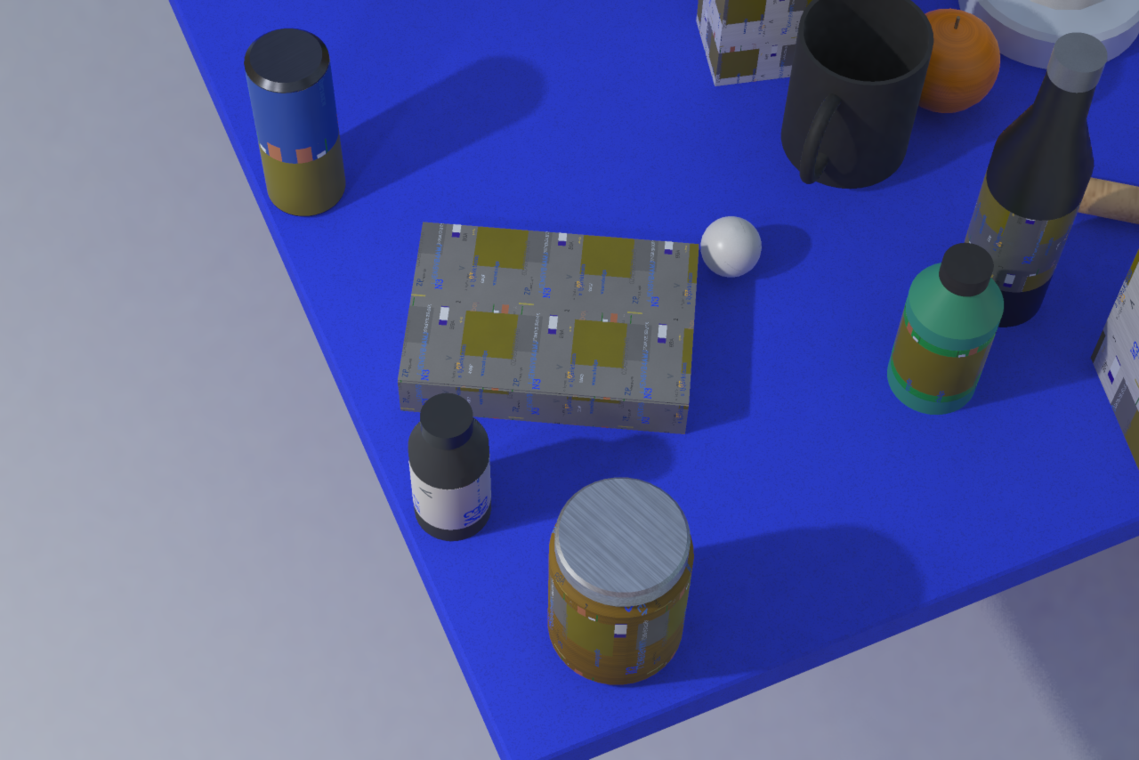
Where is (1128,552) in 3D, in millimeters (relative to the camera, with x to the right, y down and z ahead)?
(549, 169, 1910)

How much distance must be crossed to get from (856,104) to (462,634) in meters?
0.42

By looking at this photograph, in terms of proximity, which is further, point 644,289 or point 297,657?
point 297,657

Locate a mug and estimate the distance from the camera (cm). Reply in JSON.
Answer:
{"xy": [848, 112], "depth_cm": 126.4}

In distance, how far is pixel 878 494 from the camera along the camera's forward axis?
120.2 centimetres

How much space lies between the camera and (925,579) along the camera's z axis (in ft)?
3.84

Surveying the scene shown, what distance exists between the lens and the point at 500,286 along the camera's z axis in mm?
1239

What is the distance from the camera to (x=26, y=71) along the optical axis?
7.279 ft

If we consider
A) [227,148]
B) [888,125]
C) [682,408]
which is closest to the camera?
[682,408]

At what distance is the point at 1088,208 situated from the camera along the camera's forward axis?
1305mm

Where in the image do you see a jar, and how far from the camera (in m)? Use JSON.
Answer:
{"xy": [618, 580], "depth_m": 1.038}

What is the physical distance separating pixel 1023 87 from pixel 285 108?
529 mm

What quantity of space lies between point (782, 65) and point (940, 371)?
0.29 m

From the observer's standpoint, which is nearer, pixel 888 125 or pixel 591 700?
pixel 591 700

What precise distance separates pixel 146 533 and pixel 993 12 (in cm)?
97.8

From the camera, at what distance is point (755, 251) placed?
1264 mm

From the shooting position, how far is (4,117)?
7.160ft

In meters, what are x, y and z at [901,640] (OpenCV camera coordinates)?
(0.317, 0.248, 1.855)

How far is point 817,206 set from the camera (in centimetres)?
132.1
